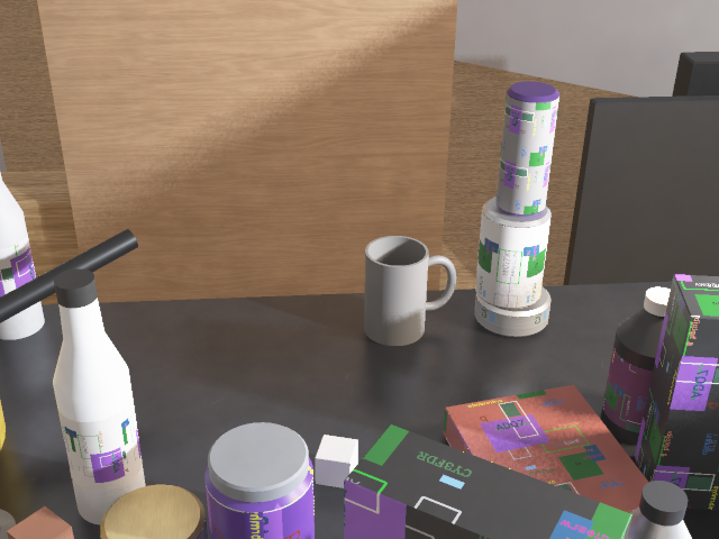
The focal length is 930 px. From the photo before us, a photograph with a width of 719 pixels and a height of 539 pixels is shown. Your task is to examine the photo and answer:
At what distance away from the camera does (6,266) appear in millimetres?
995

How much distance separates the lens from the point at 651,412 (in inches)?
32.88

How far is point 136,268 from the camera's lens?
207.6 centimetres

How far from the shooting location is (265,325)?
3.512 feet

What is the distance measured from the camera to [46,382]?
38.42 inches

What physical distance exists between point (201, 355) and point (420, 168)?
1.081 m

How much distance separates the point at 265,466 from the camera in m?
0.723

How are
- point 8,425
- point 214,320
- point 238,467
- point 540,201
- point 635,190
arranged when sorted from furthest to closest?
point 635,190 → point 214,320 → point 540,201 → point 8,425 → point 238,467

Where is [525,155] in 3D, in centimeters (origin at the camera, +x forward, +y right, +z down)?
(95.3, 16.9, -11.6)

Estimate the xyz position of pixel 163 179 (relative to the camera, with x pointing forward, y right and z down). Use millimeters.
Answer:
(1971, -413, -191)

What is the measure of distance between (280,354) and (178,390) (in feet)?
0.392

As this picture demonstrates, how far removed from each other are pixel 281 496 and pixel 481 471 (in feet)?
0.682

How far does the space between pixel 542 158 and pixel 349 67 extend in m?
0.990

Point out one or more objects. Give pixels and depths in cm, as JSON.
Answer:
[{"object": "bottle", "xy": [93, 402], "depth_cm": 73.9}, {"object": "can", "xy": [511, 257], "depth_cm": 100.1}, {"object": "jar", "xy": [260, 484], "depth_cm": 70.6}]

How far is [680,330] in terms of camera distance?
2.479ft

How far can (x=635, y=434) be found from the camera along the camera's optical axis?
0.896 m

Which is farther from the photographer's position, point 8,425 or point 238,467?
point 8,425
